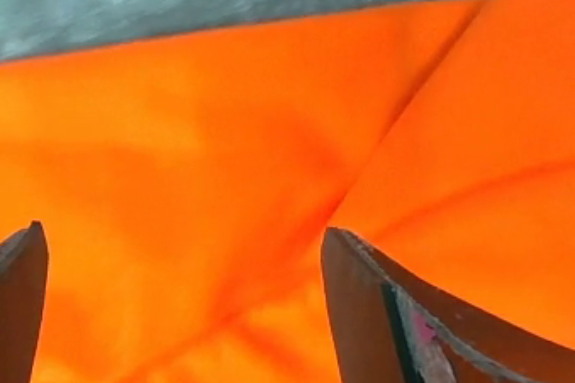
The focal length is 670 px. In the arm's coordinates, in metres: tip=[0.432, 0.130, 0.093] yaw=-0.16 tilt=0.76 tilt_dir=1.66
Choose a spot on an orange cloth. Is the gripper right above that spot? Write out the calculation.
Orange cloth: at (528, 141)
Where the gripper would land: (230, 190)
Gap right in the picture ≈ 0.083 m
Gap up in the picture ≈ 0.018 m
Picture right, in the arm's axes = (cos(yaw), sin(yaw)) = (cos(-0.16), sin(-0.16)) = (0.987, -0.159)
Picture up, in the arm's axes = (-sin(yaw), cos(yaw)) = (0.159, 0.987)
Move = gap right * picture right + gap up * picture up = 0.083 * (0.987, -0.159) + 0.018 * (0.159, 0.987) = (0.085, 0.005) m
Target = tip + move = (0.432, 0.130) + (0.085, 0.005) = (0.517, 0.135) m
Length of the move = sqrt(0.085^2 + 0.005^2) = 0.085 m
Lined up (within 0.02 m)? 0.085 >= 0.02, so no
